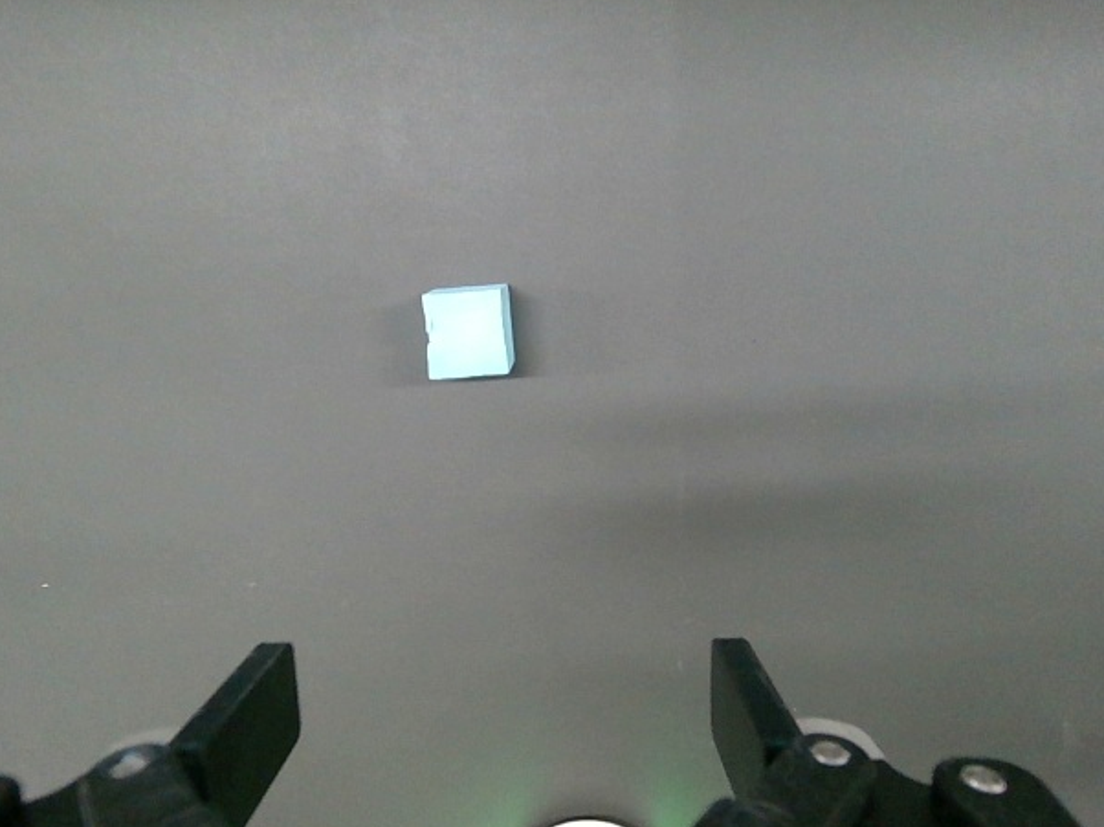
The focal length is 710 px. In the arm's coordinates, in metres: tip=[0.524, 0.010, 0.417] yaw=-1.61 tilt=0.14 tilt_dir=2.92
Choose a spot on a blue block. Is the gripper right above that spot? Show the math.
Blue block: pixel (466, 318)
Spot straight below the gripper: (552, 377)
Offset right in the image ≈ -0.062 m
Offset up in the image ≈ 0.053 m
Image right, in the arm's axes = (cos(yaw), sin(yaw)) = (cos(-1.61), sin(-1.61)) = (-0.039, -0.999)
Image up, in the arm's axes = (-sin(yaw), cos(yaw)) = (0.999, -0.039)
Move = offset right × image right + offset up × image up = -0.062 × (-0.039, -0.999) + 0.053 × (0.999, -0.039) = (0.055, 0.060) m
Goal = tip + move = (0.524, 0.010) + (0.055, 0.060) = (0.579, 0.070) m
Distance to move = √(0.055² + 0.060²) = 0.081 m
Lined up (within 0.02 m)? 0.081 ≥ 0.02, so no
